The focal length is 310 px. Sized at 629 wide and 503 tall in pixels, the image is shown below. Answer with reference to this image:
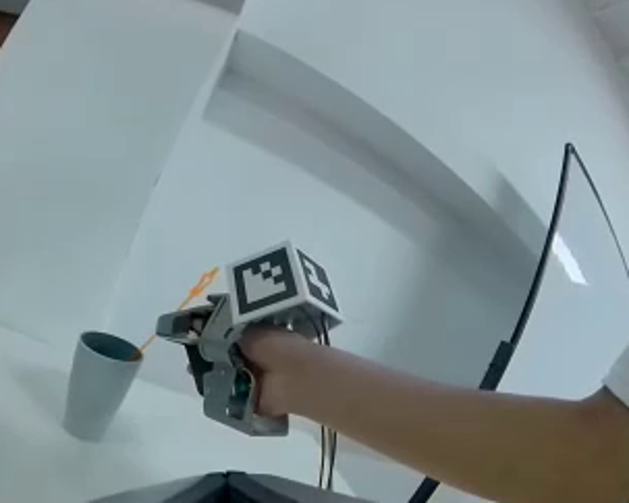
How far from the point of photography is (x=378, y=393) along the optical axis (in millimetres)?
214

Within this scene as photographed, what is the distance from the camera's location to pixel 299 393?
23.0 centimetres

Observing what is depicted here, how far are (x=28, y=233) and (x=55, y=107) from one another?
0.777 ft

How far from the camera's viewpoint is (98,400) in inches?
10.16

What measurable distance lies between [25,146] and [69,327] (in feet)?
1.13

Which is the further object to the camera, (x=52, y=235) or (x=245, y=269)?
(x=52, y=235)

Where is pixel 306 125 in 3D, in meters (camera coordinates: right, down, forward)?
(-0.012, -0.324, 0.826)

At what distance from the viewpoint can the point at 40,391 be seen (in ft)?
0.92

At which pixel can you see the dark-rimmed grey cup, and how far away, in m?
[102, 385], 0.259 m

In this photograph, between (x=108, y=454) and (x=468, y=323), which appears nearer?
(x=108, y=454)

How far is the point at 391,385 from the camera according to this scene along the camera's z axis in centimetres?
21.7

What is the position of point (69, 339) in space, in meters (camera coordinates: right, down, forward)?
(-0.428, 0.143, 0.424)

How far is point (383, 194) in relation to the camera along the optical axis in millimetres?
919

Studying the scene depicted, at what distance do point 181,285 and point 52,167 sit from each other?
387mm

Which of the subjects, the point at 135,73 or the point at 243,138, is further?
the point at 243,138

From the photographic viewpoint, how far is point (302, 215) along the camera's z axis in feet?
2.70

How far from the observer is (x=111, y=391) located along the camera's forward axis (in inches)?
10.51

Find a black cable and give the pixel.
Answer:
[329, 458]

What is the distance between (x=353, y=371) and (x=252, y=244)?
0.58 meters
